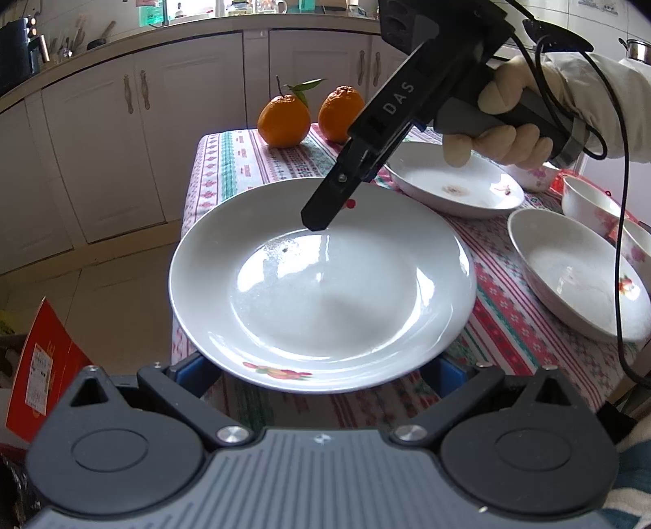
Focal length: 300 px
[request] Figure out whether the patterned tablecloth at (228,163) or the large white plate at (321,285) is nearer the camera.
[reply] The large white plate.
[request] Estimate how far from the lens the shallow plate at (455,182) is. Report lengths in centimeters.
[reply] 35.8 centimeters.
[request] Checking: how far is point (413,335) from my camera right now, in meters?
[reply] 0.152 meters.
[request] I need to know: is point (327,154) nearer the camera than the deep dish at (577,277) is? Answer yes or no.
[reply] No.
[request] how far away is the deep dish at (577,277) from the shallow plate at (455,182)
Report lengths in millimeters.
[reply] 200 millimeters.
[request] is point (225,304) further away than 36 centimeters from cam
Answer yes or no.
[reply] No.
